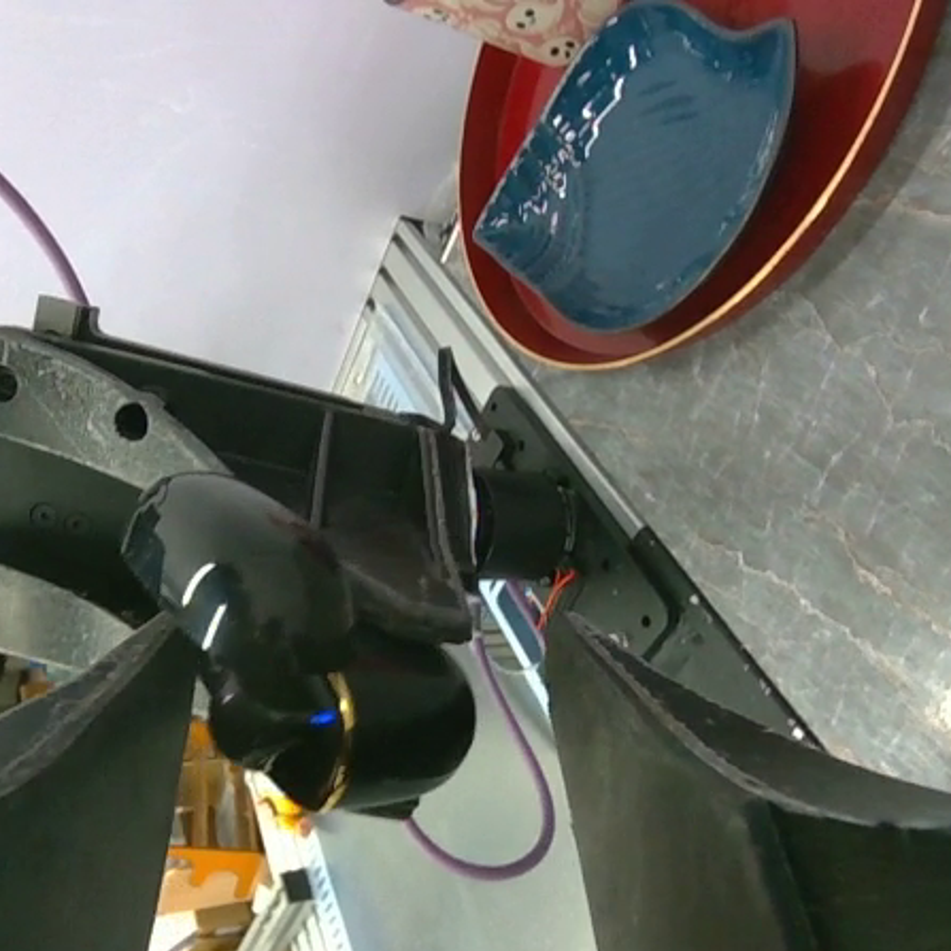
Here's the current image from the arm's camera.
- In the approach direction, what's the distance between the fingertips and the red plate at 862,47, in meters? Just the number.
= 0.274
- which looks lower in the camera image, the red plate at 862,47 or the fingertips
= the fingertips
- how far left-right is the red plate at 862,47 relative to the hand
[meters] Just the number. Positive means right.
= +0.197
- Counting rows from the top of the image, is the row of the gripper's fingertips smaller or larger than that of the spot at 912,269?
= larger
